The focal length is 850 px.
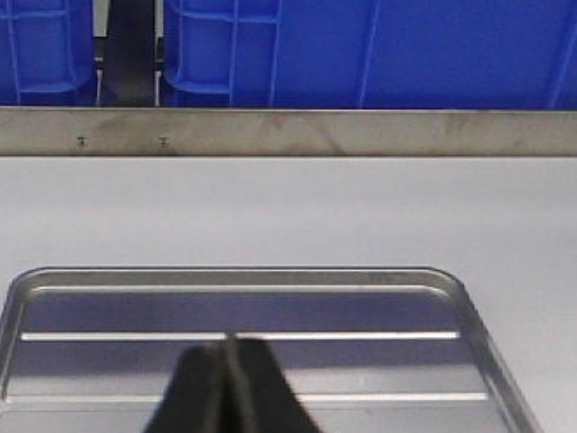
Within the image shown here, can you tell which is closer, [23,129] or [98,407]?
[98,407]

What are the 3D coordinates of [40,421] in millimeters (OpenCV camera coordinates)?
(-105, 87, 359)

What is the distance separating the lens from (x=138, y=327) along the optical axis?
1.369ft

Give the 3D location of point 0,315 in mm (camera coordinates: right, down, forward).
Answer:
(-145, 50, 423)

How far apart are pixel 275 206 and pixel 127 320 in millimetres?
146

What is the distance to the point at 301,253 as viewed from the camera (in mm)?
490

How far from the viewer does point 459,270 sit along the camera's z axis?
0.488m

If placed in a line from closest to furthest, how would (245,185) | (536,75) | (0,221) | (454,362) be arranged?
(454,362) → (0,221) → (245,185) → (536,75)

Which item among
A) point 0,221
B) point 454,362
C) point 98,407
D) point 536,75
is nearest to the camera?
point 98,407

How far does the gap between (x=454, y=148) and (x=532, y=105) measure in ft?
0.201

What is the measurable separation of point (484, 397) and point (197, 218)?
202 millimetres

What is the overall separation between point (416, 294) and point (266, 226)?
0.103m

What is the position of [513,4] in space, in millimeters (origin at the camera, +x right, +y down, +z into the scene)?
(144, -136, 555)

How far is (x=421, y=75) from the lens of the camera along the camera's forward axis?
582 mm

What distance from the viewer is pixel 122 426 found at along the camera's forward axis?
0.359 m

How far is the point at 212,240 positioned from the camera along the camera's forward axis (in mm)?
494

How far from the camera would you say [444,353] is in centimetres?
41.9

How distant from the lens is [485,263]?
49.5cm

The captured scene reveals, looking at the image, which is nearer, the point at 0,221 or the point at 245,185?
the point at 0,221

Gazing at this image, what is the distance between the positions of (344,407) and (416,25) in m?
0.278

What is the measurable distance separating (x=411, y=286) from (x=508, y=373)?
2.98 inches

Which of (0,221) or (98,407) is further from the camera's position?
(0,221)

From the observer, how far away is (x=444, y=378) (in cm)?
40.5
